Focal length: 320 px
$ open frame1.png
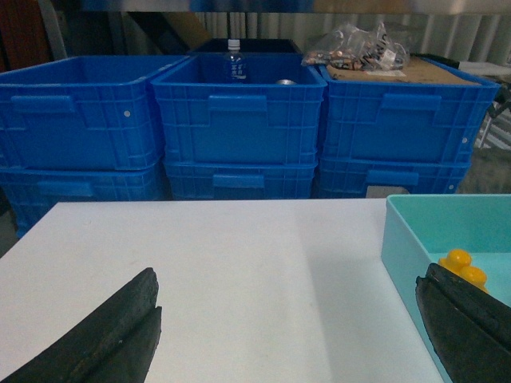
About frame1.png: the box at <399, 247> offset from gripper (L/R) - 166 mm to the right
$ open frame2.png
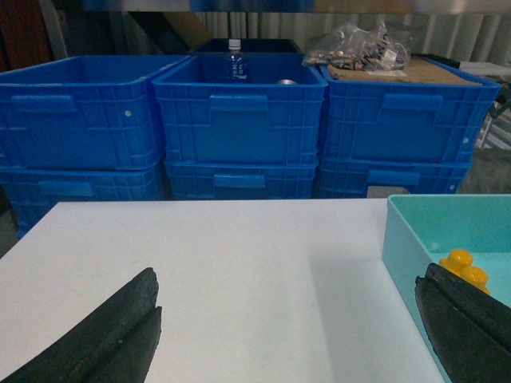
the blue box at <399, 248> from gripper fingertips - 354 mm
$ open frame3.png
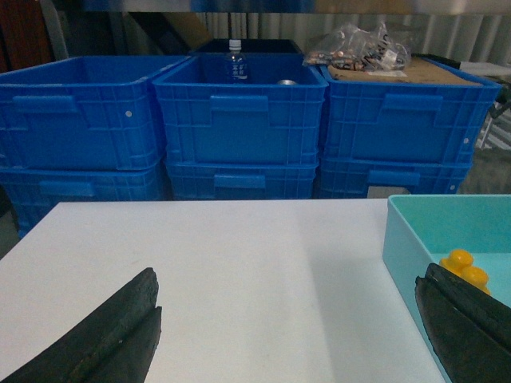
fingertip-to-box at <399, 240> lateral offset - 166 mm to the right
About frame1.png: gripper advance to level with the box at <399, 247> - 245 mm
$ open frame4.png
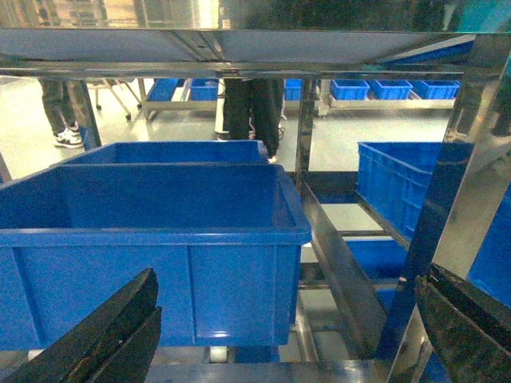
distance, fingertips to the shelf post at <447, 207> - 200 mm
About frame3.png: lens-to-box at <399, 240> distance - 410 mm
